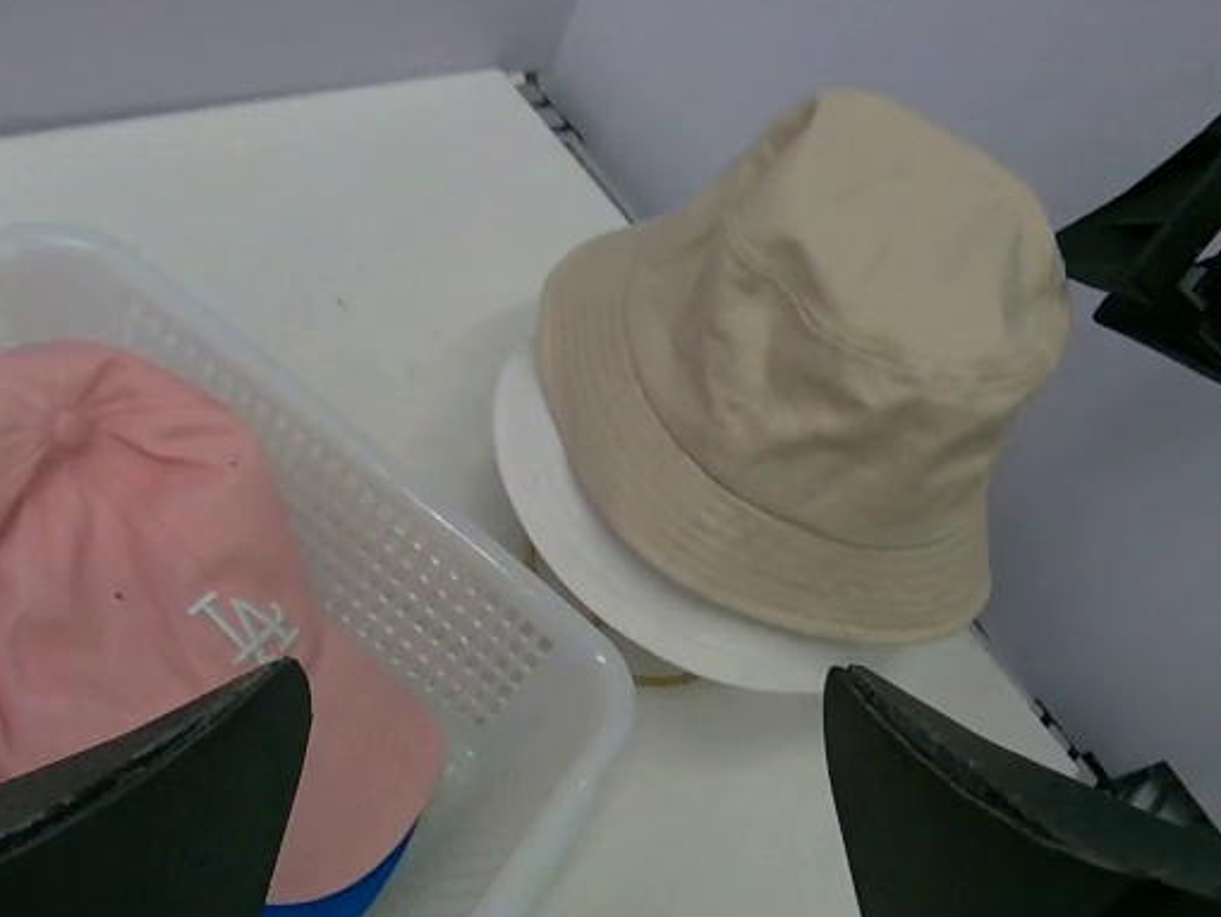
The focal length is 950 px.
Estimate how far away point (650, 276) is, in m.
0.42
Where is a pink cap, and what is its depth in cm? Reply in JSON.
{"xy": [70, 559], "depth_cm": 35.8}
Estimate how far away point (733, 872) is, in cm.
50.9
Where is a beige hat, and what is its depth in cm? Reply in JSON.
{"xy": [793, 362], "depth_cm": 34.7}
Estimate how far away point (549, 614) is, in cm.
41.7
